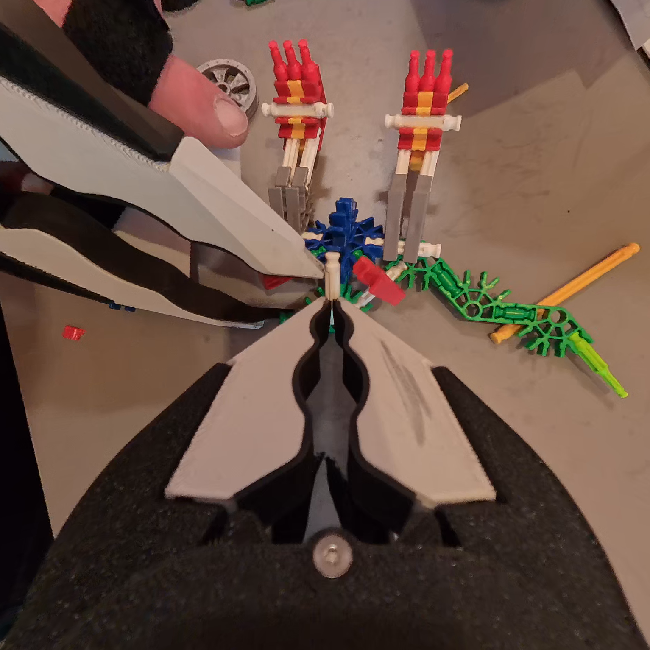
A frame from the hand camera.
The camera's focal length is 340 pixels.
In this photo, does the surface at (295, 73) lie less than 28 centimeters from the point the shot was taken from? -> yes
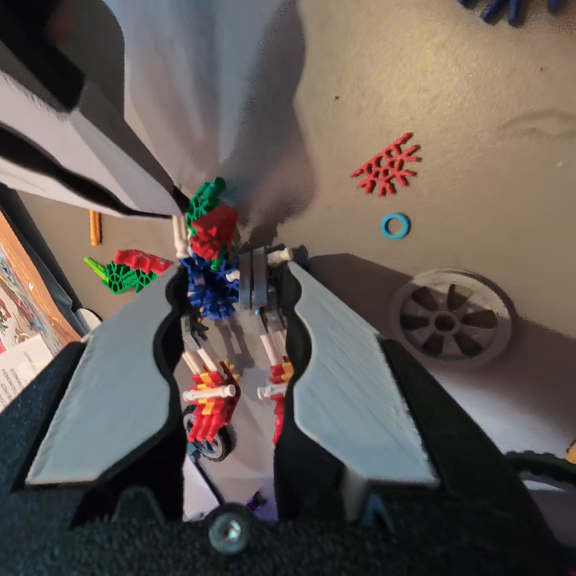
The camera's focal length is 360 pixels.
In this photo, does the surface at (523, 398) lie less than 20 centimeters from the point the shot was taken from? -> yes
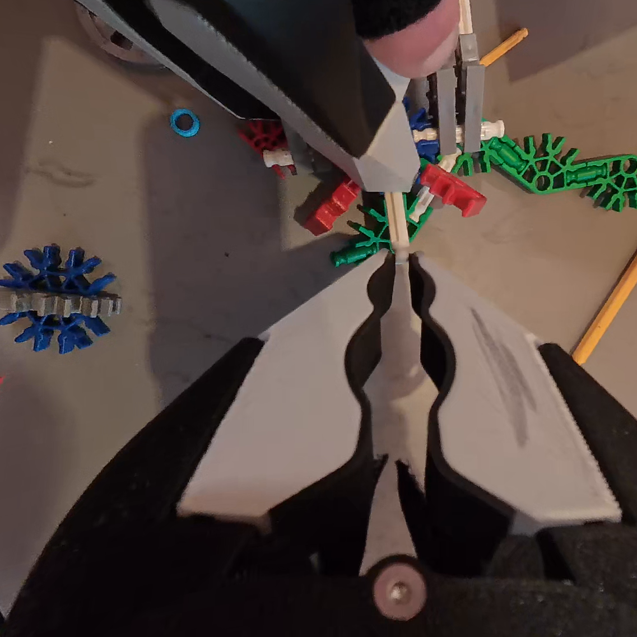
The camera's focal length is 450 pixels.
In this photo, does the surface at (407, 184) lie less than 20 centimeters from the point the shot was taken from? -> yes
